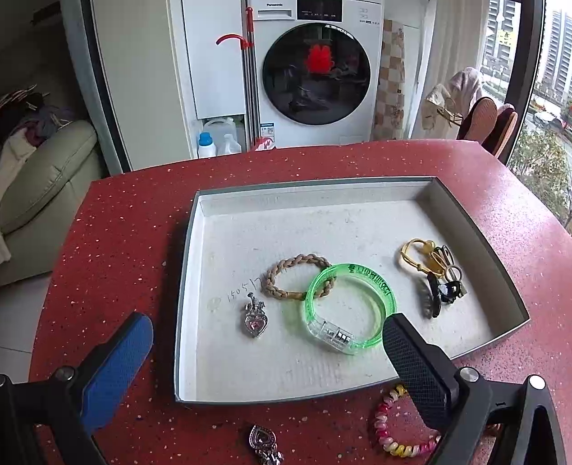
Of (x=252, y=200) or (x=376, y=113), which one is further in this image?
(x=376, y=113)

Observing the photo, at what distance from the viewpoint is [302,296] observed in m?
0.23

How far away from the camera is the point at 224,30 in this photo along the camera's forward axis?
35.82 inches

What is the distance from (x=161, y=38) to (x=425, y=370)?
0.97 metres

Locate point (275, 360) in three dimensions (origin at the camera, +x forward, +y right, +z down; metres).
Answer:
(0.191, -0.007, 0.095)

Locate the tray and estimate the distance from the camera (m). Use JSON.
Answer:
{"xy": [185, 287], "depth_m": 0.208}

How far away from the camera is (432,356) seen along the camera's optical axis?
0.07 meters

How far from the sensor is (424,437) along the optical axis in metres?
0.14

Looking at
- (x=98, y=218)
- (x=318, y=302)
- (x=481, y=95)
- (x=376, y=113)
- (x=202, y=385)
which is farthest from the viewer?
(x=376, y=113)

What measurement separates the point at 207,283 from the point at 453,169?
1.365ft

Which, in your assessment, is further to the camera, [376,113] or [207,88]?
[376,113]

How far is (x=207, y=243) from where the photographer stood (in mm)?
274

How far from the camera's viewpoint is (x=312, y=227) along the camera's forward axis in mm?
292

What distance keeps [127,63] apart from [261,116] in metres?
0.66

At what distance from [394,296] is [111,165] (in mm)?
1114

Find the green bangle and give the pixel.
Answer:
(348, 308)

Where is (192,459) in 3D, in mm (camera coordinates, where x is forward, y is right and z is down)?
(135, -61, 156)

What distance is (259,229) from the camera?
28.9cm

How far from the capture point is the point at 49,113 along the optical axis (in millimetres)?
692
